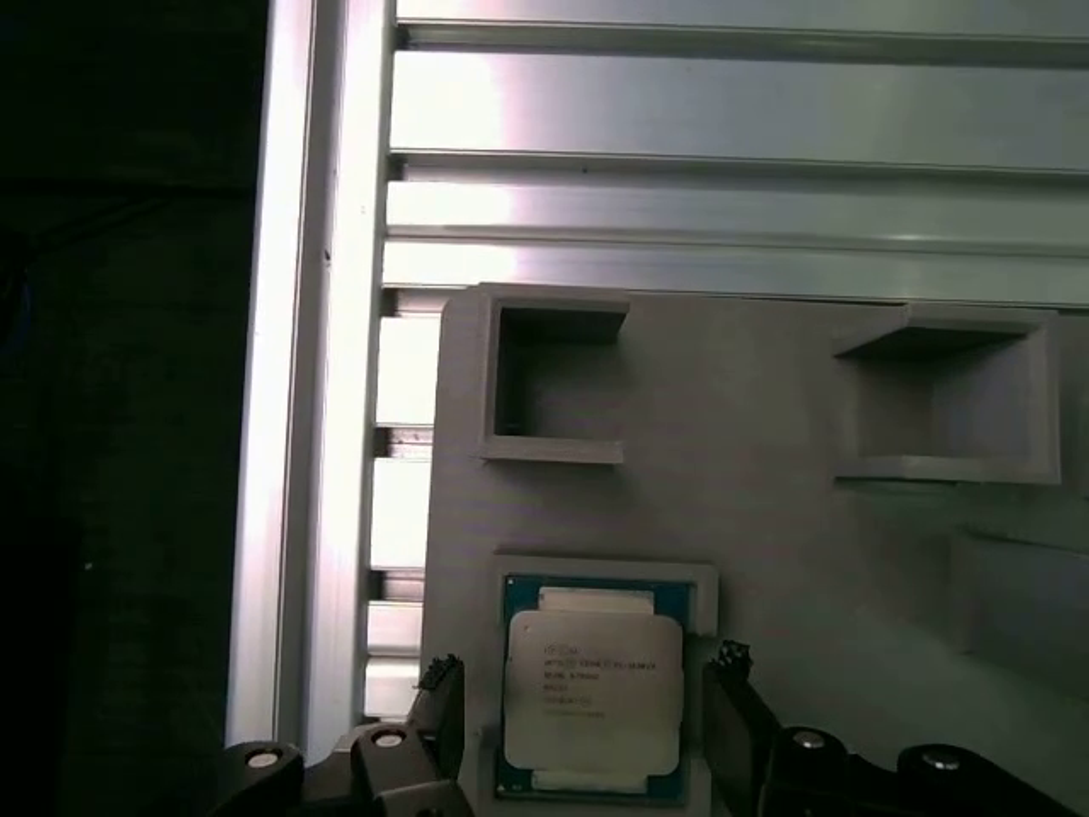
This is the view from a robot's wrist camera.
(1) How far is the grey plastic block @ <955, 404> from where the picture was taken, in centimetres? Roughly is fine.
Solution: The depth is 17 cm.
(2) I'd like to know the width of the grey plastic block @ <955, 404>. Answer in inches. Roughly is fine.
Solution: I'd say 2 in.
